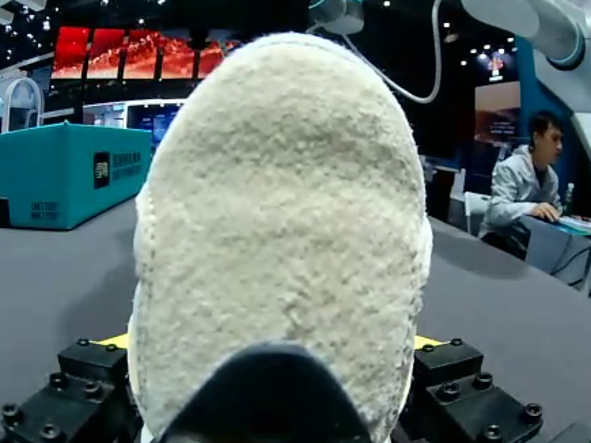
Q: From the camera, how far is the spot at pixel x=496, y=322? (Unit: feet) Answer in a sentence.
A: The spot at pixel x=496, y=322 has a depth from the camera of 0.6ft.
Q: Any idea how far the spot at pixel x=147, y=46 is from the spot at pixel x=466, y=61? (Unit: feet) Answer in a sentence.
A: The segment joining the spot at pixel x=147, y=46 and the spot at pixel x=466, y=61 has a length of 19.0ft.
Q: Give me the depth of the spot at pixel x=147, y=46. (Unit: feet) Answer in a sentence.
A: The depth of the spot at pixel x=147, y=46 is 14.3ft.
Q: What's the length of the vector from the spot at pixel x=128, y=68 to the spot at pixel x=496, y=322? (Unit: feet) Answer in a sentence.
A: The straight-line distance between the spot at pixel x=128, y=68 and the spot at pixel x=496, y=322 is 20.3ft.
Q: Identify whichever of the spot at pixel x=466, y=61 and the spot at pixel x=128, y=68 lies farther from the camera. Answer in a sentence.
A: Comparing the spot at pixel x=128, y=68 and the spot at pixel x=466, y=61, the more distant object is the spot at pixel x=128, y=68.
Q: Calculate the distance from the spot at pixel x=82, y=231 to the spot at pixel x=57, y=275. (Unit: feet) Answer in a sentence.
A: Measured point to point, the spot at pixel x=82, y=231 and the spot at pixel x=57, y=275 are 0.4ft apart.
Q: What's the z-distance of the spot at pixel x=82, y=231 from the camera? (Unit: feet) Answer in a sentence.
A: The image puts the spot at pixel x=82, y=231 at a depth of 1.0ft.
